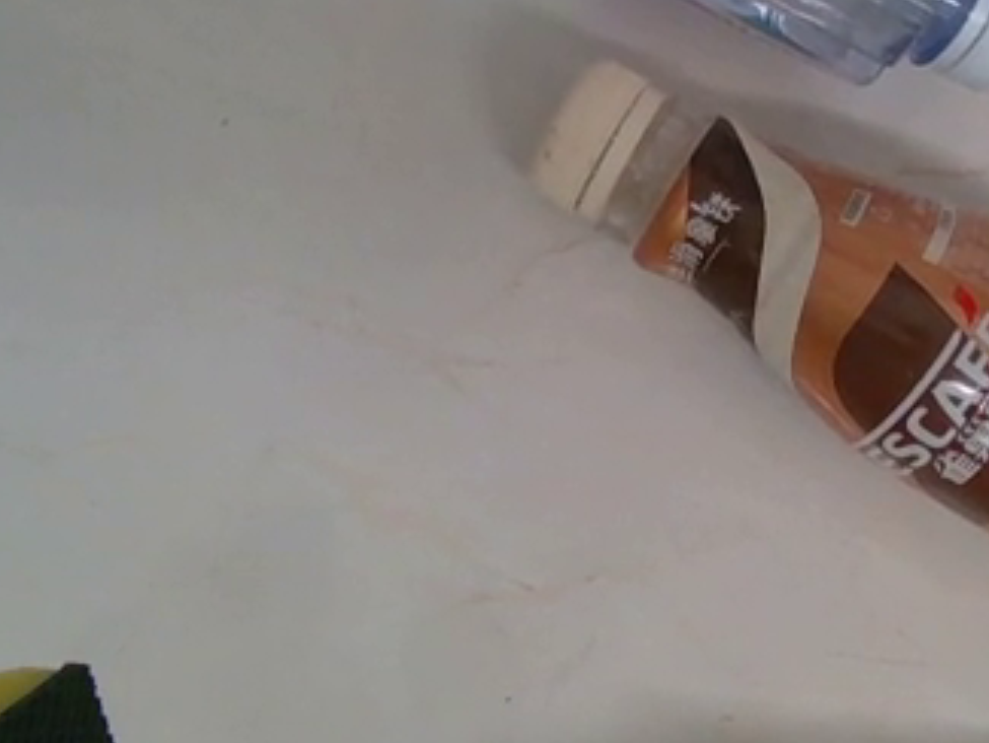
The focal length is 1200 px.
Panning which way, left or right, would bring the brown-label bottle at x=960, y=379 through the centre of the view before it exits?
right

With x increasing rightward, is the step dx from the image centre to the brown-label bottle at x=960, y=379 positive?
yes

